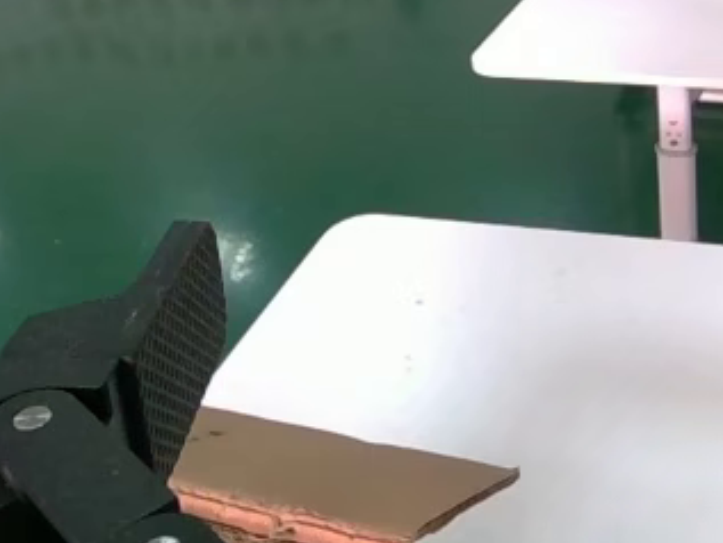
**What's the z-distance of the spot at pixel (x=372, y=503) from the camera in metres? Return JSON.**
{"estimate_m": 0.44}

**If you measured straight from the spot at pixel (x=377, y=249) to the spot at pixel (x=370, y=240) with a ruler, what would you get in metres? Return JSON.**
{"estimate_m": 0.02}

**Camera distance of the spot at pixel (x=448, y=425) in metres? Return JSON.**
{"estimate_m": 0.81}

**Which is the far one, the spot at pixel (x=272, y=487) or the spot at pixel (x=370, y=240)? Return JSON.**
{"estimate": "spot at pixel (x=370, y=240)"}

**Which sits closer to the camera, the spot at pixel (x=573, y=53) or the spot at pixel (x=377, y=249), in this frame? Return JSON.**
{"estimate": "spot at pixel (x=377, y=249)"}

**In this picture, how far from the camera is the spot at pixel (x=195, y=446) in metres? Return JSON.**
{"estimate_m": 0.50}

